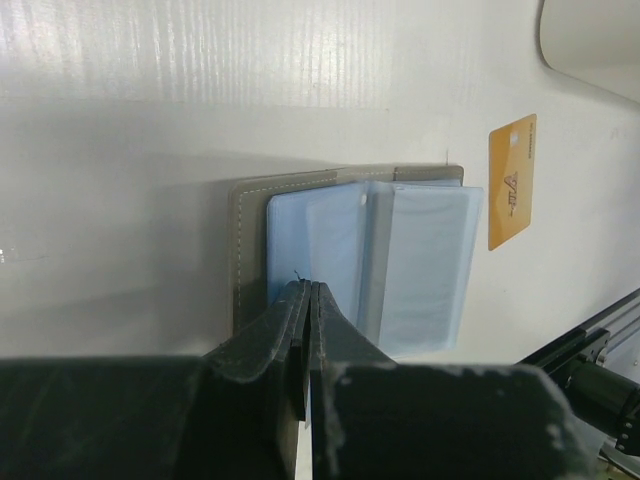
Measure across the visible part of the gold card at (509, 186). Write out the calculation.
Real size: about 8.3 cm
Endpoints: (507, 239), (513, 123)
Size in the image = sqrt((513 - 507)^2 + (239 - 123)^2) = 116 px
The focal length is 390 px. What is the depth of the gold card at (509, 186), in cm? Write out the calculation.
Distance from the camera = focal length * real size / size in the image = 390 * 8.3 / 116 = 27.9 cm
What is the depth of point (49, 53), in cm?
11.1
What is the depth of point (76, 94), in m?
0.117
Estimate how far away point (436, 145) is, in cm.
21.7
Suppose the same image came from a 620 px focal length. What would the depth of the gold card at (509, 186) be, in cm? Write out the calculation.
Distance from the camera = focal length * real size / size in the image = 620 * 8.3 / 116 = 44.4 cm
